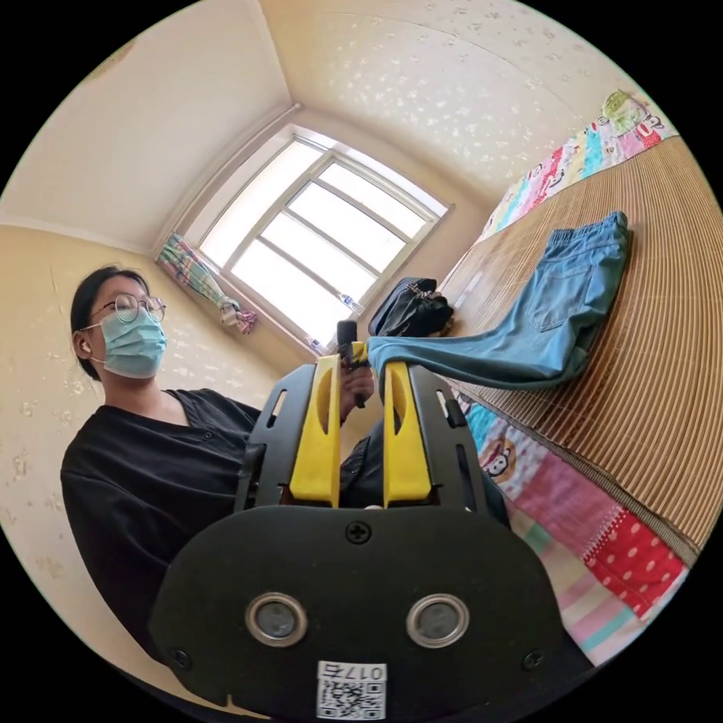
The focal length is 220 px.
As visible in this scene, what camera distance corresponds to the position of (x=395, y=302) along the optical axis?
952 millimetres

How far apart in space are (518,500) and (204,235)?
3.066 meters

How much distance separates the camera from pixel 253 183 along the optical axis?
1811 mm

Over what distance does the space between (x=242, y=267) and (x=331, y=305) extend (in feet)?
3.355

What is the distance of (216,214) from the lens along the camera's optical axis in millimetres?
1838

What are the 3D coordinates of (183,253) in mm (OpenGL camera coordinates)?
(-1737, 1057, -1594)

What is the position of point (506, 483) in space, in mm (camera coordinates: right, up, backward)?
(186, -155, -222)

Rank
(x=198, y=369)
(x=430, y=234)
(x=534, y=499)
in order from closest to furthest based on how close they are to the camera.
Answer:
(x=534, y=499)
(x=198, y=369)
(x=430, y=234)

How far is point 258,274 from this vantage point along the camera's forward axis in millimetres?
1928

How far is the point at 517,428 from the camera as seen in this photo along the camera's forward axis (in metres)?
0.248

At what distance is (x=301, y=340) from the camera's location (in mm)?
1916

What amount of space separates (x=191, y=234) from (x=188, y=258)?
0.480 meters

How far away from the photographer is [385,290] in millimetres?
1787

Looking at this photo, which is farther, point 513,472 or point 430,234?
point 430,234

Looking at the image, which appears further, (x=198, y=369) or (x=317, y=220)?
(x=317, y=220)

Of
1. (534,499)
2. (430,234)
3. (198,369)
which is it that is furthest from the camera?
(430,234)

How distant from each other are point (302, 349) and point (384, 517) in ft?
6.154

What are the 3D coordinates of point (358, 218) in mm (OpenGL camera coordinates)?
(-22, 1355, -1859)

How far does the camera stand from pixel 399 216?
6.113ft

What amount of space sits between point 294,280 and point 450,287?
143.6cm

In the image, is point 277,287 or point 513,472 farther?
point 277,287

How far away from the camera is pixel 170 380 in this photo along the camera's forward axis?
0.845 metres

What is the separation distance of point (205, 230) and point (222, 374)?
1908 mm
